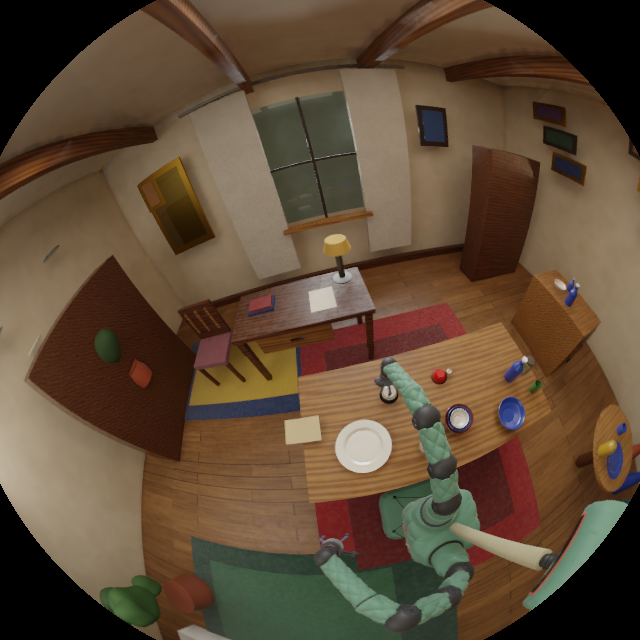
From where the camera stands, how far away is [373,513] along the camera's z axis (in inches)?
48.30

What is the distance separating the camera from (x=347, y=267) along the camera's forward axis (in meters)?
3.304

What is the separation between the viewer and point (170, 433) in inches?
72.21

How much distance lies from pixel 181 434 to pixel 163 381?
68.8 cm

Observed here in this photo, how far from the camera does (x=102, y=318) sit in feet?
4.317

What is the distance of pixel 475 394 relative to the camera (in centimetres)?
107.8

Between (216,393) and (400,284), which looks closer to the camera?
(216,393)

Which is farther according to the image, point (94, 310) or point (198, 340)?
point (198, 340)

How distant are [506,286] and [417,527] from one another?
3.435 meters

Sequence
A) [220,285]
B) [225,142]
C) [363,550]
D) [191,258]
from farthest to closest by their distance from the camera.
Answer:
[220,285]
[191,258]
[225,142]
[363,550]

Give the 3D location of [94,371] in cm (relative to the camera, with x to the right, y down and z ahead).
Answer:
(-197.4, 45.1, 111.4)

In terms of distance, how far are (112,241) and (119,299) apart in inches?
55.43

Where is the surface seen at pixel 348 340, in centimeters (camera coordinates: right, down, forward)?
(33.1, 23.8, 249.1)

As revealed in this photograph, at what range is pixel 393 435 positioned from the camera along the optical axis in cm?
107.2

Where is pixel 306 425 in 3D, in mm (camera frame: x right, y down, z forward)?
(-82, 639, 1205)

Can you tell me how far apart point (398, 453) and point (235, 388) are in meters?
1.974

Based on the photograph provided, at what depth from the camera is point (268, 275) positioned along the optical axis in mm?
3147

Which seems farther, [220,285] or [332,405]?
[220,285]

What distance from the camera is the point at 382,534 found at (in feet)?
3.521

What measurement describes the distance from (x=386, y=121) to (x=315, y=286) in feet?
7.188

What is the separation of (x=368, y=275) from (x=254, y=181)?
6.951 ft

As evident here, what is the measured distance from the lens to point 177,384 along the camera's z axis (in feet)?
7.368

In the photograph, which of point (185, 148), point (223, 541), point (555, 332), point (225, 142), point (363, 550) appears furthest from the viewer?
point (185, 148)
